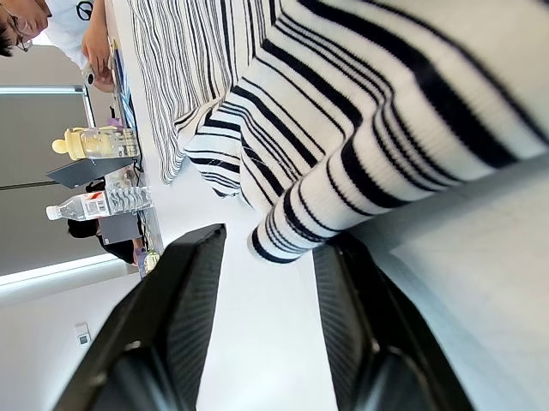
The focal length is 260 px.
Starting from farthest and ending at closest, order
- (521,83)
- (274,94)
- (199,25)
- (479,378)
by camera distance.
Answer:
(199,25), (274,94), (479,378), (521,83)

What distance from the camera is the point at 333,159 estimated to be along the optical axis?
0.065 meters

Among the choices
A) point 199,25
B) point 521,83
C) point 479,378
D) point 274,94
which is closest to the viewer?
point 521,83

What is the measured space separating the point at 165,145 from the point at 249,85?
0.240m

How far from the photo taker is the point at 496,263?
0.063 meters

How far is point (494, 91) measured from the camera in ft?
0.157

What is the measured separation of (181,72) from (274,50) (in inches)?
6.13

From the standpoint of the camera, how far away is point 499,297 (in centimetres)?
6.3

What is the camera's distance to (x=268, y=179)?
0.342ft

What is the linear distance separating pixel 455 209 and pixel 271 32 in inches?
3.11

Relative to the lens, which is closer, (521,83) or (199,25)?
(521,83)

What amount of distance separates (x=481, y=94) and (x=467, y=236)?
3.4 cm

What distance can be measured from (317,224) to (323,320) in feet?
0.102

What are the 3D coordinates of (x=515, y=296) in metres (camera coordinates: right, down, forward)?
(0.056, 0.018, 0.061)

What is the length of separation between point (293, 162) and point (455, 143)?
0.164 feet

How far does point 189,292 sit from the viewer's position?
2.46 inches

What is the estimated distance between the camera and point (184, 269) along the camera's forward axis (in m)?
0.064

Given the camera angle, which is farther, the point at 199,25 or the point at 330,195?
the point at 199,25

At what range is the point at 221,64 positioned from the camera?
14.5cm

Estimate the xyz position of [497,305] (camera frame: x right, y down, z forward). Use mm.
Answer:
(54, 21, 63)

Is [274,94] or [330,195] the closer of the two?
[330,195]

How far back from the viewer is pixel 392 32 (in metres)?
0.061

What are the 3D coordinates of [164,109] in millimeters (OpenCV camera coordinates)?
(-119, -117, 276)
